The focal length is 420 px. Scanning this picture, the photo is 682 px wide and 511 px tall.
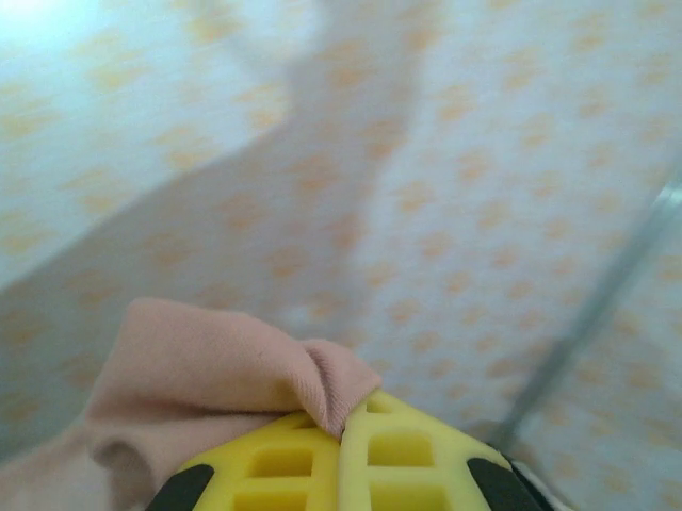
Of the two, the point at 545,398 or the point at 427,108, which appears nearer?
the point at 427,108

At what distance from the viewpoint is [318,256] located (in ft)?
1.801

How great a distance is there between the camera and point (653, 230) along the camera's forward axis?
738 millimetres

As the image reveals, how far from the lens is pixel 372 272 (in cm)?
59.5

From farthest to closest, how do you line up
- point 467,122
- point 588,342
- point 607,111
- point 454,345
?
point 588,342 > point 454,345 > point 607,111 > point 467,122

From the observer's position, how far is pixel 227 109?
42.1 cm

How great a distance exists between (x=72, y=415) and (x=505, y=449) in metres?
0.886

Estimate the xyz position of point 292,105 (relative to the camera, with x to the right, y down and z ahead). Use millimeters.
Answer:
(-46, -159, 441)

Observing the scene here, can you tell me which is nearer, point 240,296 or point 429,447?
point 429,447

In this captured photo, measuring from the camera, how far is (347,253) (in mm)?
563

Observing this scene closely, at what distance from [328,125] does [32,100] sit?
0.909 ft

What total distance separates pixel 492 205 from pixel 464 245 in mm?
70

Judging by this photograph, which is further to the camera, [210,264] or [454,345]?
[454,345]

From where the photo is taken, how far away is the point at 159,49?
1.233 ft

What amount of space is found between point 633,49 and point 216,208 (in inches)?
22.64

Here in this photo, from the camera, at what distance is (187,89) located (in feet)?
1.311

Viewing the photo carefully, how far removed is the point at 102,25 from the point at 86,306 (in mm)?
297

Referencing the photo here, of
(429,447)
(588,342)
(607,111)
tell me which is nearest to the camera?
(429,447)

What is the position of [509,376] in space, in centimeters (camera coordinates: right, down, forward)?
(36.3, 25.0, 86.8)

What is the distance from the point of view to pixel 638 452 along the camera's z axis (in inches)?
28.49

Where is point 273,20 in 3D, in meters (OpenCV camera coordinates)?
(-0.059, -0.224, 0.396)

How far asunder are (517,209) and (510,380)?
16.99 inches

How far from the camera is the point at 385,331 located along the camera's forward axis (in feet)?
2.194
